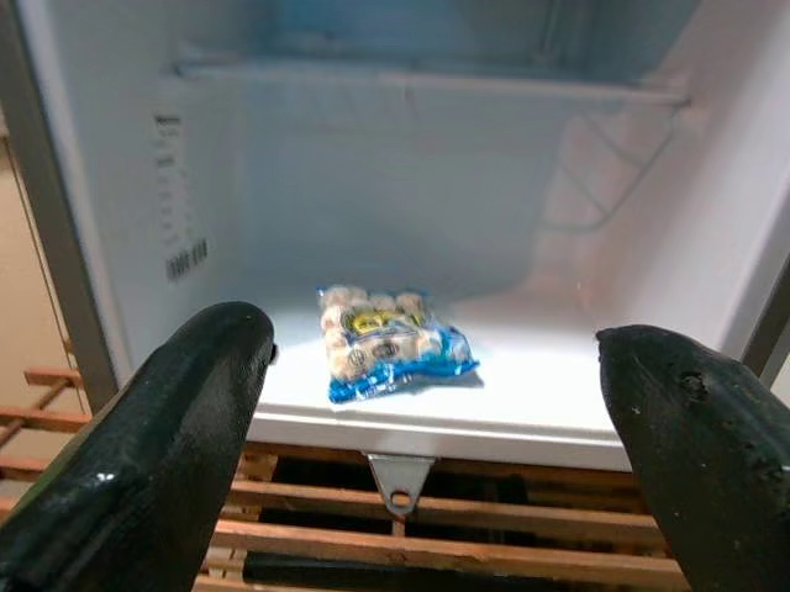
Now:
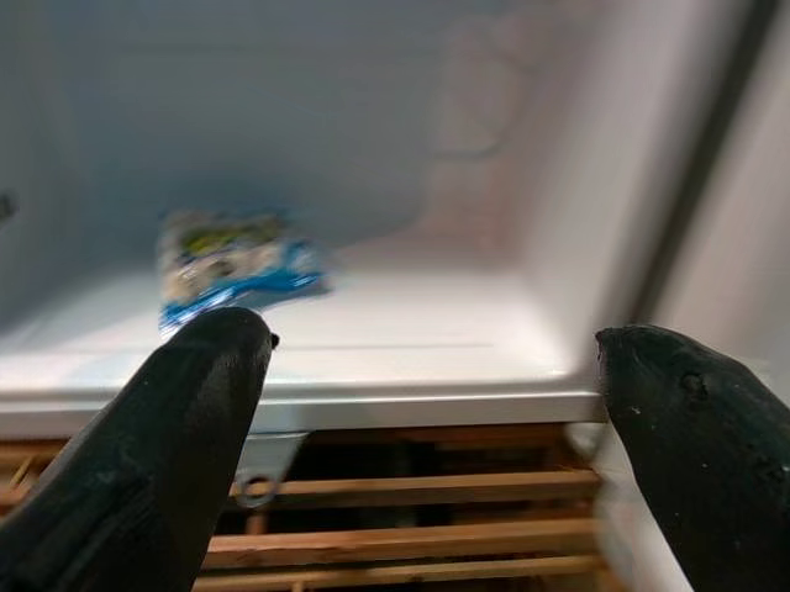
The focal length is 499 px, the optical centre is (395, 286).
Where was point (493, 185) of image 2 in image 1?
[604, 275]
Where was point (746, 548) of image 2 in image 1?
on the gripper
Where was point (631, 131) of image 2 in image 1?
[743, 251]
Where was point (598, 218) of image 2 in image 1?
[710, 316]
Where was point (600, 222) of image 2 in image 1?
[712, 319]
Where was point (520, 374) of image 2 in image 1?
hidden
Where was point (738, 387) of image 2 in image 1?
on the gripper
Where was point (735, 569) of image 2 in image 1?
on the gripper
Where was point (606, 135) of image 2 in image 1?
[720, 251]
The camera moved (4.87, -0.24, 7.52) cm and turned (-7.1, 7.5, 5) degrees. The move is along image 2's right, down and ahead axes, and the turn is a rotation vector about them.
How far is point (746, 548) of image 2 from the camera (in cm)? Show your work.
Same point in image 1: it moves with the camera, so can't triangulate
Depth by eye ≈ 6.3 cm
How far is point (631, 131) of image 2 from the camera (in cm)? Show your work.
Same point in image 1: (743, 251)
Lens distortion: small
With the camera's turn undone = (743, 251) rotated by (7.1, -7.5, -5) degrees = (652, 167)
Shift in y = 167 − 131 = 36 px
Pixels from centre = 167 − 286 = -119 px
Depth = (focal length × move down − pixels from centre × move ahead) / shift = (499 × (-0.24) − (-119) × 7.52) / 36 = (-119.76 − (-894.88)) / 36 = 775.12 / 36 = 21.5 cm
